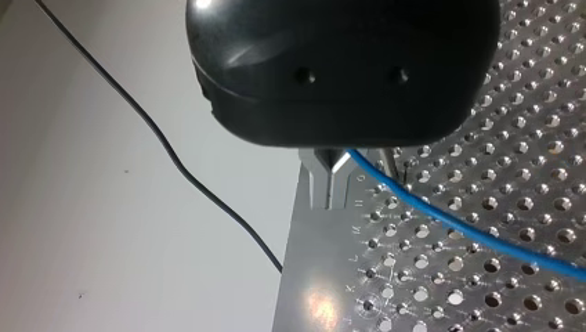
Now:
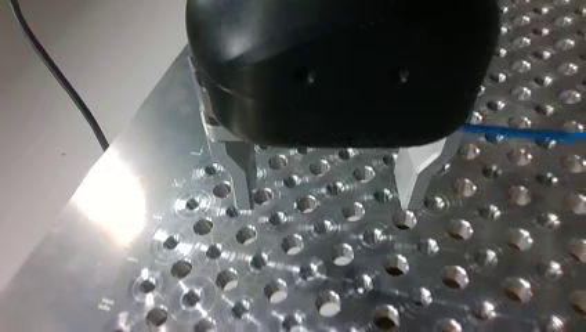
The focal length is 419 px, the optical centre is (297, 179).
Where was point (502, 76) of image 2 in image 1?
[579, 158]
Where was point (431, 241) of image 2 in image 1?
[556, 317]
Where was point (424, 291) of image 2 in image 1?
out of view
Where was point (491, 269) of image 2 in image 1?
out of view
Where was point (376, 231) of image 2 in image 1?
[514, 314]
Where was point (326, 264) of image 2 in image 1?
out of view
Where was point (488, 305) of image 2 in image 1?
out of view
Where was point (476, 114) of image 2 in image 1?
[566, 199]
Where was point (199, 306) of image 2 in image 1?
out of view
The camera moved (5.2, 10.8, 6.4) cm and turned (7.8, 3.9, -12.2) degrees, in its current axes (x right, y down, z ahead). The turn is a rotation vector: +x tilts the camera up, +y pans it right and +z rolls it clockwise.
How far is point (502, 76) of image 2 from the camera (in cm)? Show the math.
Same point in image 1: (579, 158)
Lens distortion: small
With the camera's turn undone = (579, 158) rotated by (-7.8, -3.9, 12.2) degrees = (535, 270)
Parallax in y = 270 − 76 = 194 px
Pixels from centre = 270 − 179 = 91 px
Depth = (focal length × move down − pixels from centre × move ahead) / parallax = (419 × 10.8 − 91 × 6.4) / 194 = (4525.2 − 582.4) / 194 = 3942.8 / 194 = 20.3 cm
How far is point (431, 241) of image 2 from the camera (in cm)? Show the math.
Same point in image 1: (556, 317)
Lens distortion: small
With the camera's turn undone = (556, 317) rotated by (-7.8, -3.9, 12.2) degrees = (492, 428)
Parallax in y = 428 − 241 = 187 px
Pixels from centre = 428 − 179 = 249 px
Depth = (focal length × move down − pixels from centre × move ahead) / parallax = (419 × 10.8 − 249 × 6.4) / 187 = (4525.2 − 1593.6) / 187 = 2931.6 / 187 = 15.7 cm
